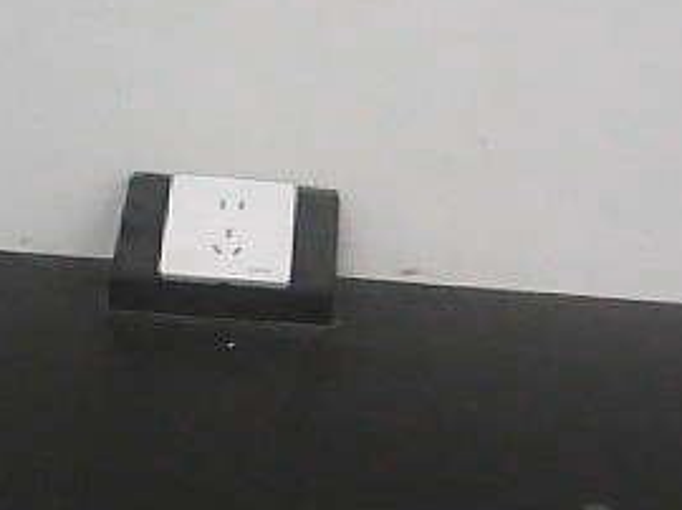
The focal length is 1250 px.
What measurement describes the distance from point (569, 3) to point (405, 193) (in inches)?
6.93

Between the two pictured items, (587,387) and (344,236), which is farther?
(344,236)

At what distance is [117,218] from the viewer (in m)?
0.903

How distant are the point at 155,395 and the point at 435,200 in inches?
10.84

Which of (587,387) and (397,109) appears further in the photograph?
(397,109)

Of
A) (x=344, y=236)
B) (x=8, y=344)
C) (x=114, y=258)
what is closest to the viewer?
(x=8, y=344)

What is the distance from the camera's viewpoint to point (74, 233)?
906 millimetres

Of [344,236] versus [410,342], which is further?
[344,236]

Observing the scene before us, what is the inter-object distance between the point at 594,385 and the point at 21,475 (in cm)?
35.4

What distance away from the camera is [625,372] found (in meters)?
0.804

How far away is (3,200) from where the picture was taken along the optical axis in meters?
0.894

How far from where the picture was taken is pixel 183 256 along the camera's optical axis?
2.745 ft

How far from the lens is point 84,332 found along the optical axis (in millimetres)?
797

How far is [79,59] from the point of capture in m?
0.859

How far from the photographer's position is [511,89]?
2.849 feet

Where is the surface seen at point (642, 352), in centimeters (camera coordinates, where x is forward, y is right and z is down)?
(83.5, 20.5, 6.6)

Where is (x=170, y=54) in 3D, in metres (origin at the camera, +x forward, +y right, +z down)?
(0.858, -0.115, -0.136)

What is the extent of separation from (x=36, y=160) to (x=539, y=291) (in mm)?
372

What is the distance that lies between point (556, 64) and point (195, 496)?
0.410m

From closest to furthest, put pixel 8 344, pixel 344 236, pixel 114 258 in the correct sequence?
pixel 8 344, pixel 114 258, pixel 344 236

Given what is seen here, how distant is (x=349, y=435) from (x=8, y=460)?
18.0 cm

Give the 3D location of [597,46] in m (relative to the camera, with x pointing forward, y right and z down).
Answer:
(0.857, 0.178, -0.145)

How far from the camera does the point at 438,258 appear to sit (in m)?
0.919
